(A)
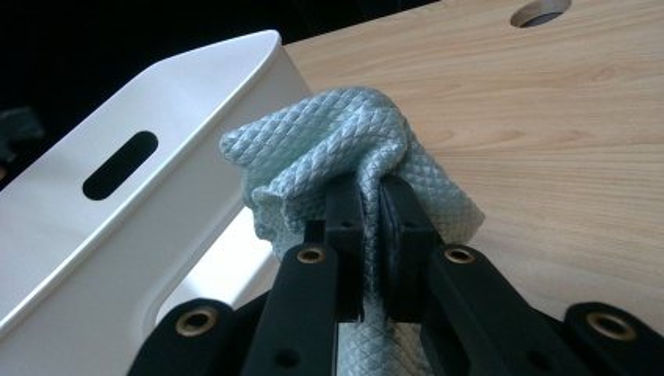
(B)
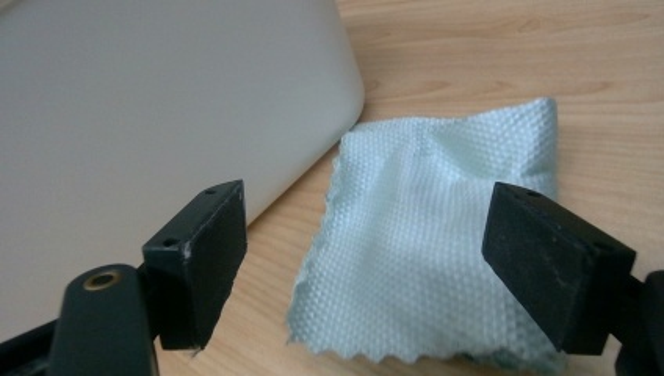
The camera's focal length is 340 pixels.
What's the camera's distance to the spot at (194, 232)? From the viewpoint of this photo, the spot at (194, 232) is 2.7 inches away.
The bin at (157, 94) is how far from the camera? Relative to the camera, the bin at (157, 94) sits at a depth of 5.5 inches.
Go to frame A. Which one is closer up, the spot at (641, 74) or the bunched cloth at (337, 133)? Measured from the camera, the closer of the spot at (641, 74) and the bunched cloth at (337, 133) is the bunched cloth at (337, 133).
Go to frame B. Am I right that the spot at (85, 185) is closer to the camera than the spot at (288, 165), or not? Yes
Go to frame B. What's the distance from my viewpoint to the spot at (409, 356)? The camera sees the spot at (409, 356) at a depth of 5.1 inches.
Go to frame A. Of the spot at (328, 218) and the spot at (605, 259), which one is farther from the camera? Measured from the camera, the farther of the spot at (605, 259) and the spot at (328, 218) is the spot at (605, 259).
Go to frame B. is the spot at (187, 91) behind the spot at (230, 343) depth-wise No
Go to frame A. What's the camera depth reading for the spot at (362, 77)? The estimated depth of the spot at (362, 77) from the camera is 16.4 inches.
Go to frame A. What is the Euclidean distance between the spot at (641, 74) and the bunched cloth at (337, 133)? The straight-line distance between the spot at (641, 74) and the bunched cloth at (337, 133) is 9.5 inches.
